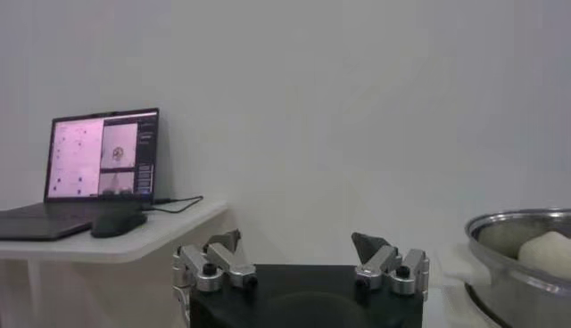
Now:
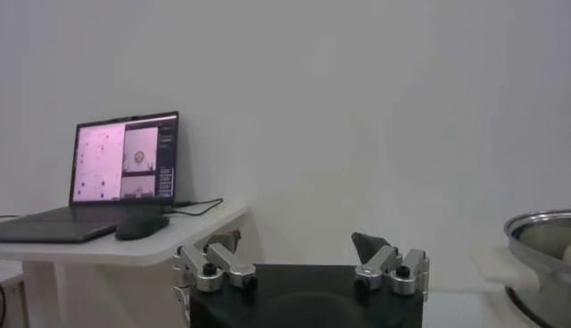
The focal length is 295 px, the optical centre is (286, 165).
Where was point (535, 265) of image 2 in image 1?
[488, 262]
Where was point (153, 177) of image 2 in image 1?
[131, 174]
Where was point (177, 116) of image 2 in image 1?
[157, 112]
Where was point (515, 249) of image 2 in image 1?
[473, 247]
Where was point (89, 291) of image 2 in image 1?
[65, 288]
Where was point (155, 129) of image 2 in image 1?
[135, 125]
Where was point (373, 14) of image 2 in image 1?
[353, 18]
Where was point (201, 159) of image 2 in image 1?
[181, 157]
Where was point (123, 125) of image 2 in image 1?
[101, 120]
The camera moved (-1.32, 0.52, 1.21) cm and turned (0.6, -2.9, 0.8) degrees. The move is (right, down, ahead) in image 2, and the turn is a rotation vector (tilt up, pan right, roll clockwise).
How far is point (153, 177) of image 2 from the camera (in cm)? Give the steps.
Match in image 1: (131, 174)
Lens distortion: small
Without the rotation = (131, 174) rotated by (-0.6, 2.9, -0.8) degrees = (150, 179)
Shift in x = 150 - 153 = -3 px, too small to triangulate
Depth ≈ 75.8 cm
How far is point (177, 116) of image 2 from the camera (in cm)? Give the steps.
Match in image 1: (157, 112)
Lens distortion: small
Without the rotation = (157, 112) rotated by (-0.6, 2.9, -0.8) degrees = (174, 118)
Shift in x = 174 - 177 = -3 px, too small to triangulate
Depth ≈ 76.1 cm
